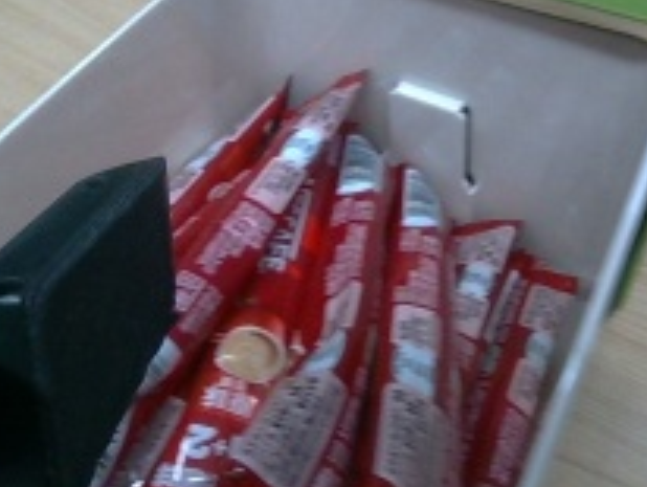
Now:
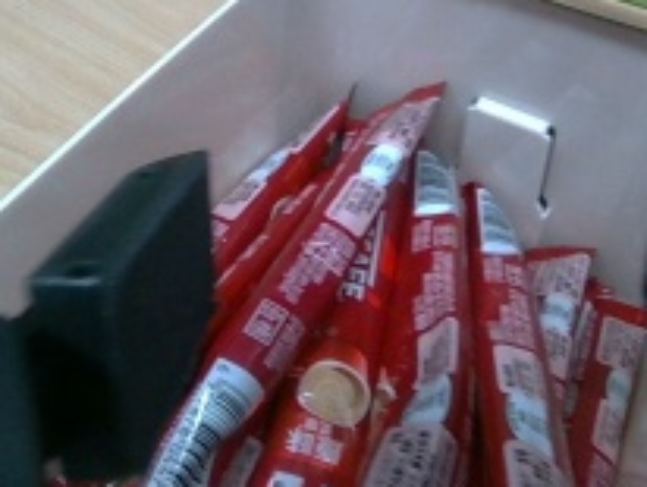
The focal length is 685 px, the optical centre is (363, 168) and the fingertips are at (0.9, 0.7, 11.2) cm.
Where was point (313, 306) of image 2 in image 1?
[232, 277]
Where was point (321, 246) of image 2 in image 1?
[240, 222]
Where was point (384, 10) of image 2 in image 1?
[309, 6]
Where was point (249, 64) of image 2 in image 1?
[184, 61]
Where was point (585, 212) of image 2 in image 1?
[512, 186]
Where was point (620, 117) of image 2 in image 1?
[535, 96]
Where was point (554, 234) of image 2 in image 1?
[483, 209]
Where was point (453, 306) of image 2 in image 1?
[359, 271]
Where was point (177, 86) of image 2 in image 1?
[109, 84]
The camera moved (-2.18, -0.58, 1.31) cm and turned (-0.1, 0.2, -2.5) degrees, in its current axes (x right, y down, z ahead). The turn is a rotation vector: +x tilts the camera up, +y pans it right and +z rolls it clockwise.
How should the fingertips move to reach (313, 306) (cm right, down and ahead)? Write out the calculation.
Match in image 1: (232, 277)
Lens distortion: small
Without the rotation = (232, 277) rotated by (0.1, -0.2, 2.5) degrees = (225, 270)
Disparity in x = 225 − 313 = -88 px
Pixels from centre = 225 − 363 = -138 px
Depth = (focal length × move right − pixels from centre × move ahead) / disparity = (685 × (-2.18) − (-138) × 1.31) / (-88) = (-1493.3 − (-180.78)) / (-88) = -1312.52 / (-88) = 14.9 cm
Right of the camera = (x − centre x) × depth / focal length = (313 − 363) × 14.9 / 685 = -1.1 cm
Down from the camera = (y − centre y) × depth / focal length = (306 − 168) × 14.9 / 685 = 3.0 cm
Offset = (right, down, depth) − fingertips = (-1.1, 3.0, 14.9) − (0.9, 0.7, 11.2) = (-2.0, 2.3, 3.7) cm
Between the fingers? no
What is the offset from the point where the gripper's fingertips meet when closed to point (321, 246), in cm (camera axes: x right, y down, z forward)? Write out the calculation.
Match in image 1: (240, 222)
Lens distortion: small
Without the rotation = (240, 222) rotated by (0.1, -0.2, 2.5) degrees = (235, 215)
Disparity in x = 235 − 321 = -86 px
Pixels from centre = 235 − 363 = -128 px
Depth = (focal length × move right − pixels from centre × move ahead) / disparity = (685 × (-2.18) − (-128) × 1.31) / (-86) = (-1493.3 − (-167.68)) / (-86) = -1325.62 / (-86) = 15.4 cm
Right of the camera = (x − centre x) × depth / focal length = (321 − 363) × 15.4 / 685 = -0.9 cm
Down from the camera = (y − centre y) × depth / focal length = (246 − 168) × 15.4 / 685 = 1.8 cm
Offset = (right, down, depth) − fingertips = (-0.9, 1.8, 15.4) − (0.9, 0.7, 11.2) = (-1.8, 1.1, 4.2) cm
Between the fingers? no
